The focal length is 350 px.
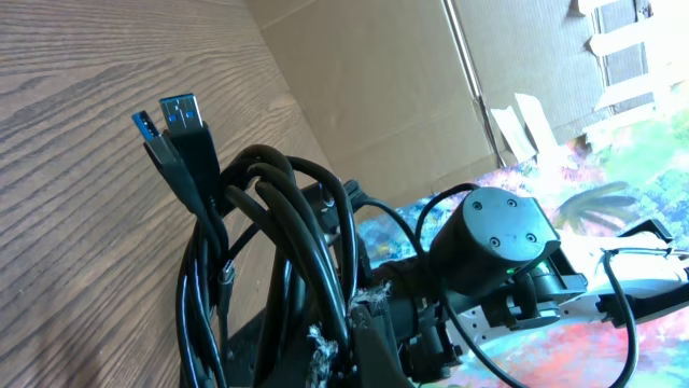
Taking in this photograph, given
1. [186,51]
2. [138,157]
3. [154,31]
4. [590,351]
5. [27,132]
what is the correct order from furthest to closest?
[590,351], [186,51], [154,31], [138,157], [27,132]

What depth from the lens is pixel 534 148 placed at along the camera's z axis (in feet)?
3.17

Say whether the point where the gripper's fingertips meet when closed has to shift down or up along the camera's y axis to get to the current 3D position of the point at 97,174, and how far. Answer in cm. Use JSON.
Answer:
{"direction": "up", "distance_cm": 4.9}

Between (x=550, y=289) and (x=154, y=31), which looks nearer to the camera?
(x=550, y=289)

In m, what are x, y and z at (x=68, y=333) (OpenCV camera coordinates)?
(-0.157, 0.078, 0.196)

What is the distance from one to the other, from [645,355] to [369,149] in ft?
4.44

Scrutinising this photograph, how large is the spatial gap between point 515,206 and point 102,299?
279 mm

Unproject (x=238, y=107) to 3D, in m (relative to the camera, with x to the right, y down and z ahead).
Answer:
(-0.168, -0.137, 0.547)

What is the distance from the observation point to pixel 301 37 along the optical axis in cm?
86.1

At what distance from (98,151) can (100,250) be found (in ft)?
0.27

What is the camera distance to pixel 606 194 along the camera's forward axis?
1.05 meters

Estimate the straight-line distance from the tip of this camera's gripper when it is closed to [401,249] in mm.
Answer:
1048

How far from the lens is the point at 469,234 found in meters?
0.22

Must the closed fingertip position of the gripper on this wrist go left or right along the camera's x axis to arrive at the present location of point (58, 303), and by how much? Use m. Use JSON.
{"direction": "left", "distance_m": 0.163}

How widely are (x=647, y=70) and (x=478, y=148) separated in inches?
17.82

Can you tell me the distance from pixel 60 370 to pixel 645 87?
1.24m

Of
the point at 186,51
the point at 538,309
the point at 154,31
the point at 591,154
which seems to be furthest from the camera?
the point at 591,154

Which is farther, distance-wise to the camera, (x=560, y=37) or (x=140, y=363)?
(x=560, y=37)

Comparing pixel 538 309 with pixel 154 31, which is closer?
pixel 538 309

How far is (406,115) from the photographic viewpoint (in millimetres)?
927

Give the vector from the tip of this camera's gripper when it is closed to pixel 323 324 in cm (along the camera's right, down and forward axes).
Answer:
(-0.4, -0.6, -2.0)

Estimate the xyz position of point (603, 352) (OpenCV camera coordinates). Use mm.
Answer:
(987, 605, 1326)

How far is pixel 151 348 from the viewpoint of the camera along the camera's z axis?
0.789 feet

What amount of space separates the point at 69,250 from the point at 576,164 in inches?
45.97

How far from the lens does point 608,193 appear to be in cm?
105.1

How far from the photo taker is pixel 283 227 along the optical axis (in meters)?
0.09

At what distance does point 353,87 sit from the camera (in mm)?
901
